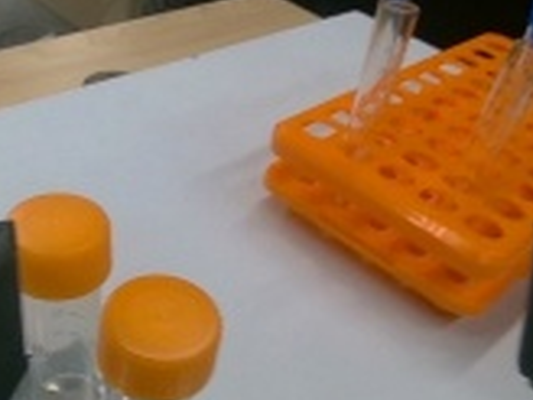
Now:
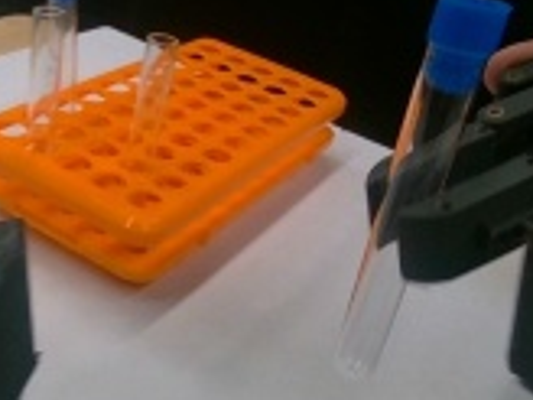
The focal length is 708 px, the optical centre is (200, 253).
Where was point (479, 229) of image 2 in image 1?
out of view
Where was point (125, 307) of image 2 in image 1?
[440, 339]
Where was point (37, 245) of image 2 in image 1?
[335, 258]
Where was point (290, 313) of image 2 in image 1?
out of view
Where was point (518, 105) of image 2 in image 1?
out of view
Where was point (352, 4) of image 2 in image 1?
out of view
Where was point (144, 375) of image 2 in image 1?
out of view
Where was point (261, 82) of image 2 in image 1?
out of view
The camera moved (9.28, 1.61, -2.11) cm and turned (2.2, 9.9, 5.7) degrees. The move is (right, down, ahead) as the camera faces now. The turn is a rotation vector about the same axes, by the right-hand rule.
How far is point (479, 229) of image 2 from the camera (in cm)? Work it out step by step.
Match in image 1: out of view, so can't triangulate
Depth ≈ 17.4 cm
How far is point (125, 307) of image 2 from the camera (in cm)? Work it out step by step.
Match in image 1: (440, 339)
Lens distortion: small
Corrected for the turn = (440, 339) rotated by (-2.2, -9.9, -5.7) degrees = (319, 345)
Parallax in x = 319 − 125 = 194 px
Pixels from centre = 319 − 200 = 119 px
Depth = (focal length × move right − pixels from centre × move ahead) / parallax = (708 × 9.28 − 119 × (-2.11)) / 194 = (6570.24 − (-251.09)) / 194 = 6821.33 / 194 = 35.2 cm
